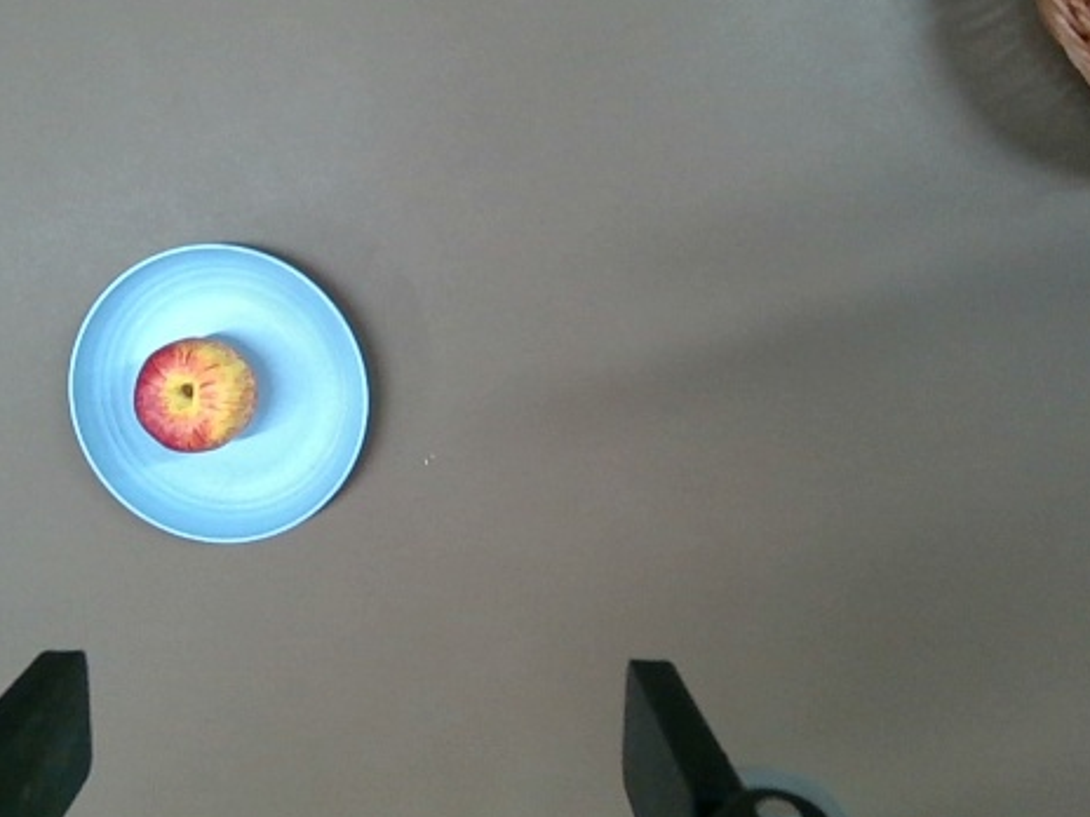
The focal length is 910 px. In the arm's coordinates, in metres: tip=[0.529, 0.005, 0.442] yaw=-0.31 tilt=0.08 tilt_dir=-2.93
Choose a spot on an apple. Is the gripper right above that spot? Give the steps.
Apple: pixel (198, 383)
Where the gripper would land: (446, 377)
Gap right in the image: about -0.149 m
Gap up in the image: about 0.007 m
Image right, in the arm's axes = (cos(yaw), sin(yaw)) = (cos(-0.31), sin(-0.31)) = (0.952, -0.305)
Image up, in the arm's axes = (-sin(yaw), cos(yaw)) = (0.305, 0.952)
Move = gap right * image right + gap up * image up = -0.149 * (0.952, -0.305) + 0.007 * (0.305, 0.952) = (-0.140, 0.052) m
Target = tip + move = (0.529, 0.005) + (-0.140, 0.052) = (0.389, 0.057) m
Distance to move = sqrt((-0.140)^2 + 0.052^2) = 0.149 m
Lined up (within 0.02 m)? 0.149 >= 0.02, so no
